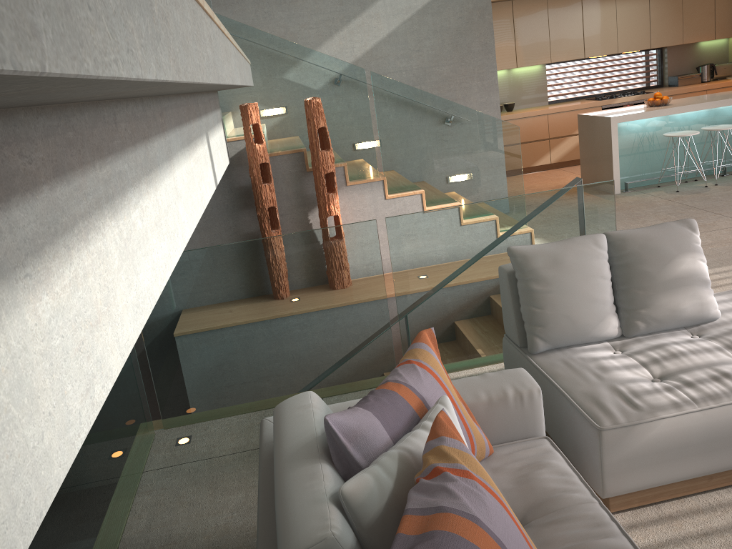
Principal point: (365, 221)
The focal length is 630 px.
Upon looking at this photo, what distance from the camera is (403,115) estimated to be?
17.9ft

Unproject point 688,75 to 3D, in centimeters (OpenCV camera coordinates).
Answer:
(498, -226, 977)

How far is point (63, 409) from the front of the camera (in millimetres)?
1027

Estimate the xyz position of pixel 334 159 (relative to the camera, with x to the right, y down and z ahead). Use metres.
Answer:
(-0.26, -0.51, 5.22)

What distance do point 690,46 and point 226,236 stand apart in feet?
27.1

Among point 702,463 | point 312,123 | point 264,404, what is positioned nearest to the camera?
point 702,463

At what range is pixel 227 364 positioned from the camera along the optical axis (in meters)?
3.47

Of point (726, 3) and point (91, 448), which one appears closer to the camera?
point (91, 448)

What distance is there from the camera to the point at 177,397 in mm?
3464

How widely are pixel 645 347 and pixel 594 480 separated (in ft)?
2.43

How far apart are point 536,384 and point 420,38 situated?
5.04 m

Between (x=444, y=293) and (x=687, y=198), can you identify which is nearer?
(x=444, y=293)

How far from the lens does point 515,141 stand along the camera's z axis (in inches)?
223

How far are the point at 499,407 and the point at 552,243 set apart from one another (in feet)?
3.21

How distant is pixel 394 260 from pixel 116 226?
2.12 m

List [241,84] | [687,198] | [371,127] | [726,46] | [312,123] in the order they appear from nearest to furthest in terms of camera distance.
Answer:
[241,84], [312,123], [371,127], [687,198], [726,46]

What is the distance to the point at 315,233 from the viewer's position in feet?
11.1

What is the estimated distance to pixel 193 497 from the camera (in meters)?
2.86

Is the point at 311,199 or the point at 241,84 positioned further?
the point at 311,199

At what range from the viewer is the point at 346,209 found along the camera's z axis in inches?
215

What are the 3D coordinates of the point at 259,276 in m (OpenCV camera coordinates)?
(-0.57, 0.29, 3.39)

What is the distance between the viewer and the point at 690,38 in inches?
374

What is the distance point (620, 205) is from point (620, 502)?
16.2 ft
